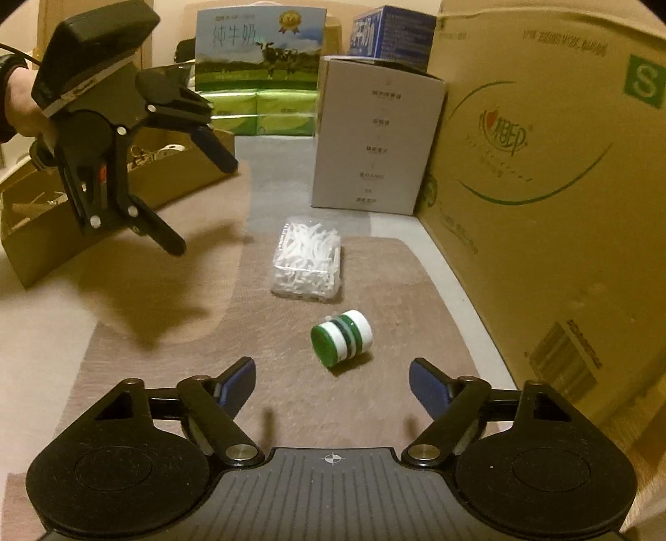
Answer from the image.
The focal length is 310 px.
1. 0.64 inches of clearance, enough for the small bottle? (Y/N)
N.
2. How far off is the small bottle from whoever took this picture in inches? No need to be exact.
8 inches.
